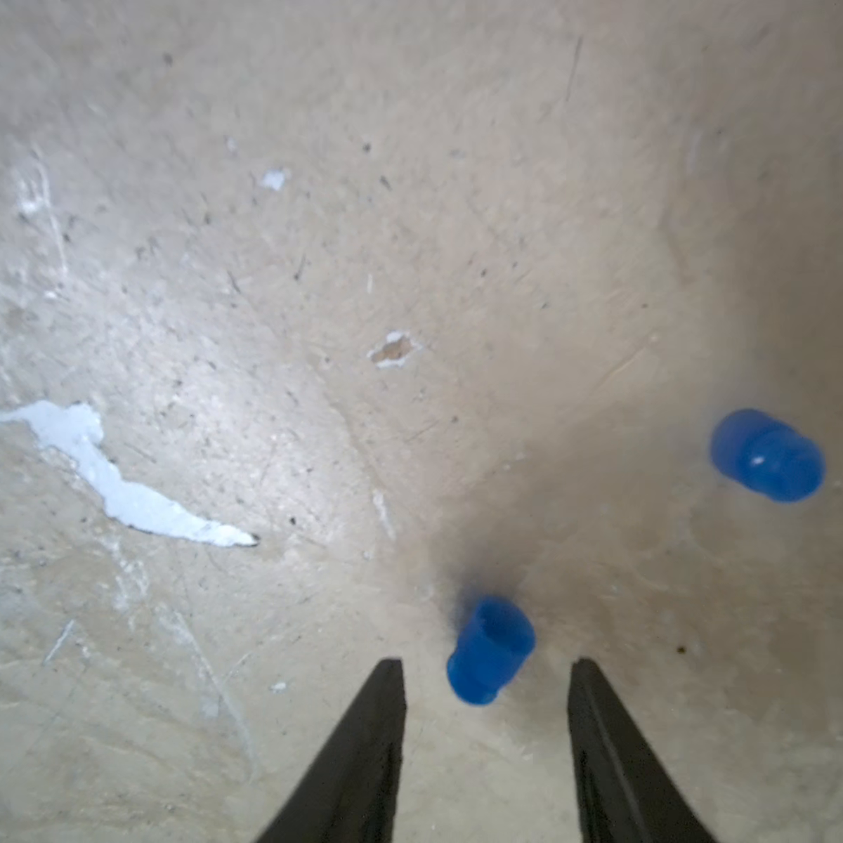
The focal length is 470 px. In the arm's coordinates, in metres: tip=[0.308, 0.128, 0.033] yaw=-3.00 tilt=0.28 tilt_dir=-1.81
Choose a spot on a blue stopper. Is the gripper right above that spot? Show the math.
Blue stopper: at (494, 648)
Going straight down, the gripper lands at: (481, 646)
Offset right in the image ≈ 0.003 m
Offset up in the image ≈ 0.001 m
Image right, in the arm's axes = (cos(yaw), sin(yaw)) = (cos(-3.00), sin(-3.00)) = (-0.990, -0.141)
Image up, in the arm's axes = (-sin(yaw), cos(yaw)) = (0.141, -0.990)
Move = offset right * image right + offset up * image up = 0.003 * (-0.990, -0.141) + 0.001 * (0.141, -0.990) = (-0.003, -0.001) m
Target = tip + move = (0.308, 0.128) + (-0.003, -0.001) = (0.305, 0.127) m
Distance to move = sqrt((-0.003)^2 + (-0.001)^2) = 0.003 m
Lined up (within 0.02 m)? 0.003 < 0.02, so yes
